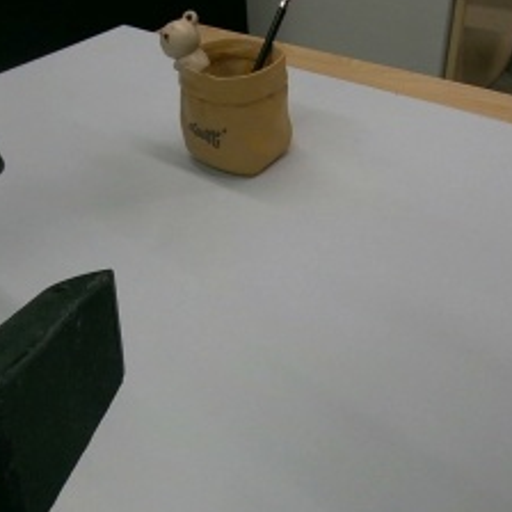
how wide would u say the tan bag-shaped holder seen at (x=234, y=117) is
7.5cm.
How far into the scene is the tan bag-shaped holder seen at (x=234, y=117), counting from the camera?
33.8cm.
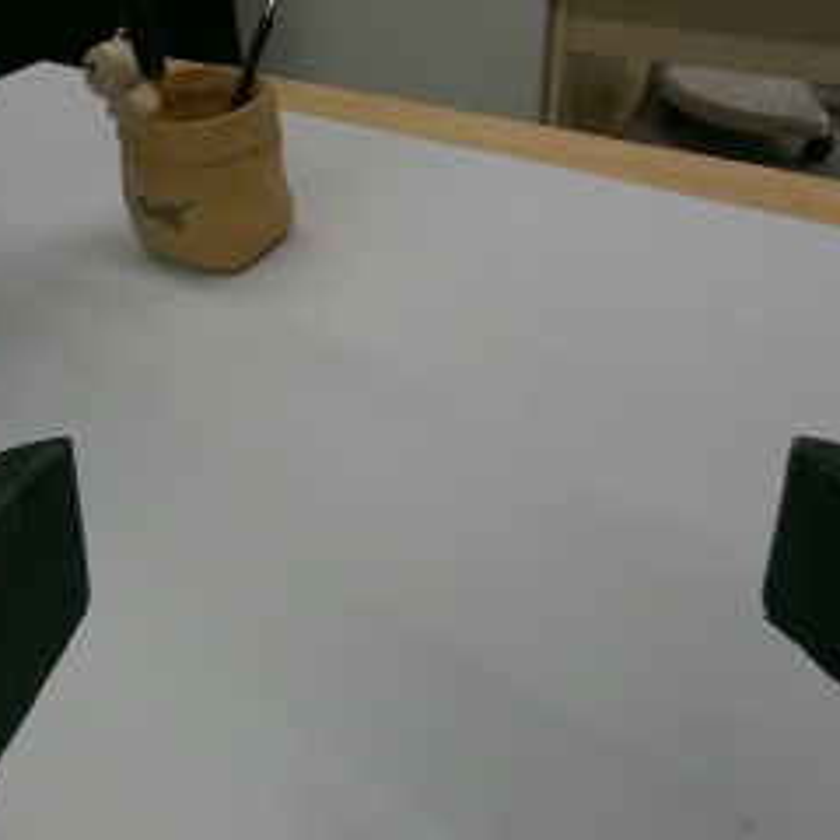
How far into the scene is the tan bag-shaped holder seen at (x=211, y=204), counting from the camera?
35.2cm.
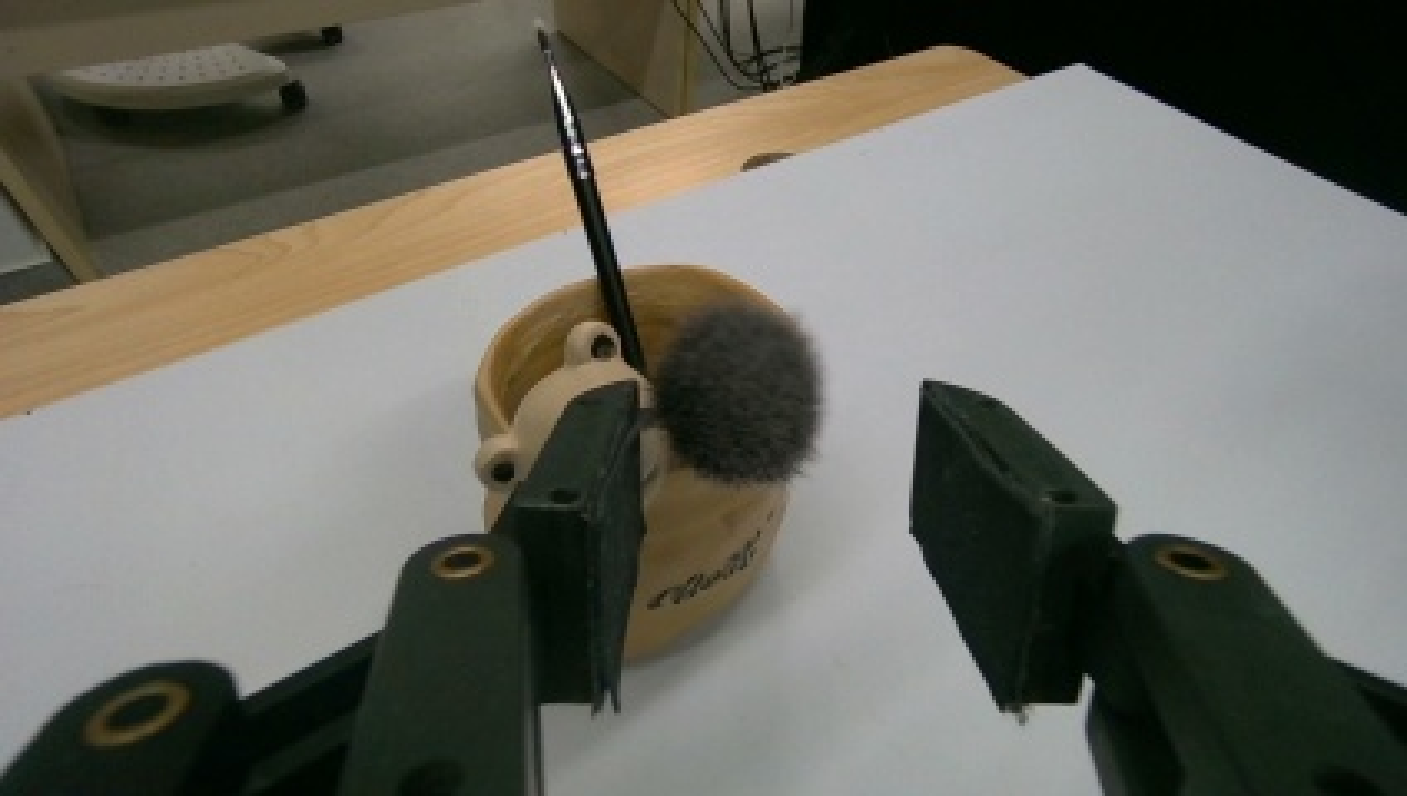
How far into the scene is the thin brush seen at (x=598, y=247), counting from the camera?
18.1cm.
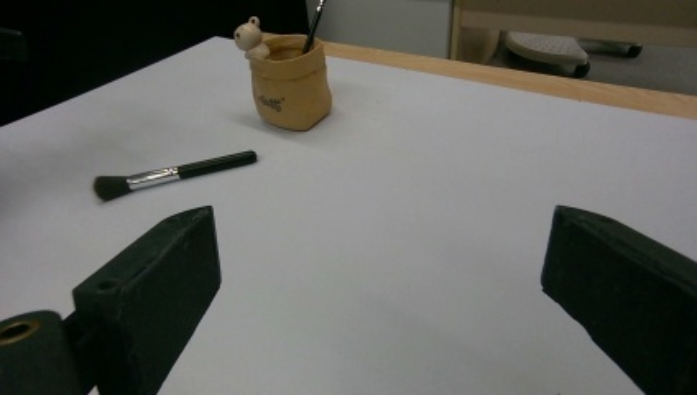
How far into the scene is the brush handle seen at (x=226, y=162), counting from the camera?
33.8cm.
